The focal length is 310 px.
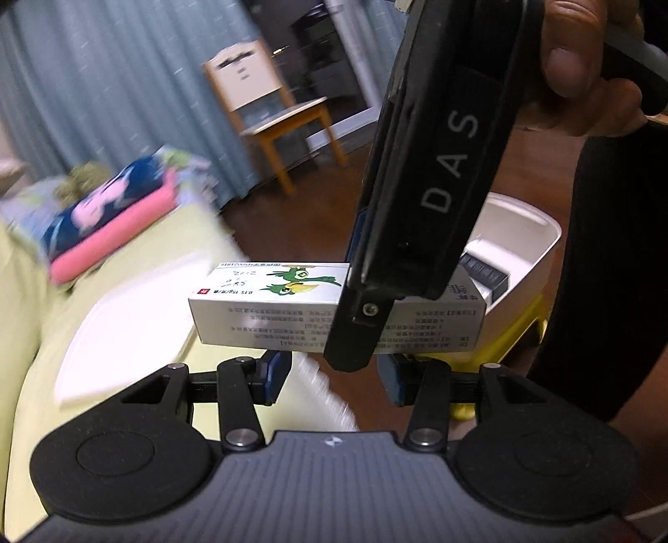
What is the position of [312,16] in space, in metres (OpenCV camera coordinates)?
(-0.175, -1.842, 1.709)

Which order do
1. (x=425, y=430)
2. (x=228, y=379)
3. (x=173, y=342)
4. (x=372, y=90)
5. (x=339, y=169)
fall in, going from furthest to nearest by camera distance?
1. (x=372, y=90)
2. (x=339, y=169)
3. (x=173, y=342)
4. (x=228, y=379)
5. (x=425, y=430)

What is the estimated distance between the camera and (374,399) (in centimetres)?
62.3

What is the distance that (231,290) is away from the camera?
112 millimetres

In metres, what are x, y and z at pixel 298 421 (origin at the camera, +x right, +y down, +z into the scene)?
(-0.031, 0.121, 0.230)

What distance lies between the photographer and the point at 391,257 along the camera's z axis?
69 mm

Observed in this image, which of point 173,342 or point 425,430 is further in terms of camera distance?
point 173,342

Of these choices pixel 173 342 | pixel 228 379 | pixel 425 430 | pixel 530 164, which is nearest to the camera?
pixel 425 430

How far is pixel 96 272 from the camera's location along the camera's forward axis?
712 mm

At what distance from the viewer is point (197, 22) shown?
1240 millimetres

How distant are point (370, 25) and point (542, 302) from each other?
7.222ft

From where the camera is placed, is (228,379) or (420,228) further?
(228,379)

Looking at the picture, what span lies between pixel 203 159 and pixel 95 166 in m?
0.68

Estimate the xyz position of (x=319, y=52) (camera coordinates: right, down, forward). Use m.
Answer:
(-0.127, -1.580, 1.866)

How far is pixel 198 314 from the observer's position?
108mm

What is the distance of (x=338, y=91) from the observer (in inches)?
81.73

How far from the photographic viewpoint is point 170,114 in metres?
1.42

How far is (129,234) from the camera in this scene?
0.77 m

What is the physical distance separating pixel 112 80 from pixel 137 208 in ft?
3.83

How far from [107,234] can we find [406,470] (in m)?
0.98

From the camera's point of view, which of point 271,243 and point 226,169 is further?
point 226,169

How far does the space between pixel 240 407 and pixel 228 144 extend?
186.8 cm

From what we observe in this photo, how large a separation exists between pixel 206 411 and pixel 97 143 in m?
1.83
